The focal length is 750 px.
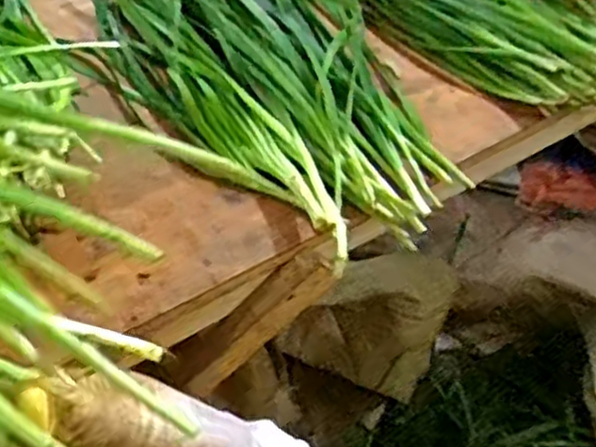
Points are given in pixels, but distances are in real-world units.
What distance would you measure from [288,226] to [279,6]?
0.237 metres

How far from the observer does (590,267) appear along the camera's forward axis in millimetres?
877

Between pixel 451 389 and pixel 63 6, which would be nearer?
pixel 63 6

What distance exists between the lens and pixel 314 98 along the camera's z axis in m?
0.540

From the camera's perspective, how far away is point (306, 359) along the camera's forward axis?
886 millimetres

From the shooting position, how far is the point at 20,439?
9.24 inches

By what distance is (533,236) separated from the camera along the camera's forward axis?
902 millimetres

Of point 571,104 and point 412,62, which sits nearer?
point 571,104

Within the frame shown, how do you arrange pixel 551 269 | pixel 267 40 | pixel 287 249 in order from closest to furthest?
pixel 287 249
pixel 267 40
pixel 551 269

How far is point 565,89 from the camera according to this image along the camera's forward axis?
55.1 cm

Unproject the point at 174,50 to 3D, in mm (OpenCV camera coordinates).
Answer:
(-99, -138, 593)

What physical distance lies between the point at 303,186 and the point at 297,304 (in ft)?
0.262

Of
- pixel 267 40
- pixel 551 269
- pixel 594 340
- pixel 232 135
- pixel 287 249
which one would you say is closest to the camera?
pixel 287 249

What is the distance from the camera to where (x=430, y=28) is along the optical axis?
627 mm

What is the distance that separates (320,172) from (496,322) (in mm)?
448

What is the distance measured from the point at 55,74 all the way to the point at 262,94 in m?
0.155

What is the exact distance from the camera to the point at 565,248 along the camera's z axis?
880mm

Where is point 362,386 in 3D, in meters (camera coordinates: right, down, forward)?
(0.075, 0.187, 0.875)

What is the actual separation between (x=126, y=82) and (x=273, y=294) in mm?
235

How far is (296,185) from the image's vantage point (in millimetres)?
493

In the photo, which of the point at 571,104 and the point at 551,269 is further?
the point at 551,269

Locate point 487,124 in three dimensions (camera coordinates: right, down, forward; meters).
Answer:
(0.149, -0.078, 0.589)

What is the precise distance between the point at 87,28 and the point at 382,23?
261 millimetres
